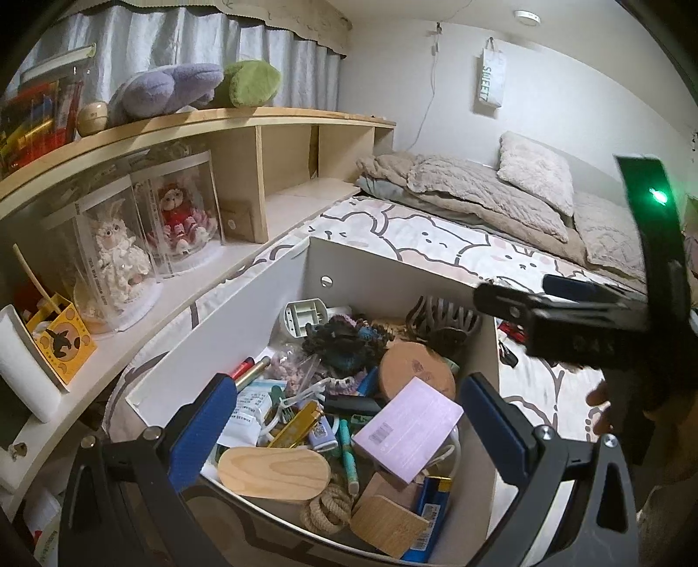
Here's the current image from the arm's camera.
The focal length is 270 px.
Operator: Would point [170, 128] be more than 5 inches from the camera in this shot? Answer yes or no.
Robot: yes
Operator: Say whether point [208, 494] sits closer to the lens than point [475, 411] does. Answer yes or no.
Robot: no
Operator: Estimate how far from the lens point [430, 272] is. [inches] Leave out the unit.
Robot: 12.9
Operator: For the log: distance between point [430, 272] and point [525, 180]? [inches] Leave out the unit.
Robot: 35.9
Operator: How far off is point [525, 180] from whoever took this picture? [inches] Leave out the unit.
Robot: 32.6
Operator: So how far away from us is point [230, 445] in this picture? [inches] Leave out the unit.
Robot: 8.0
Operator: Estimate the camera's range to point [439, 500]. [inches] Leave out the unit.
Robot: 6.3
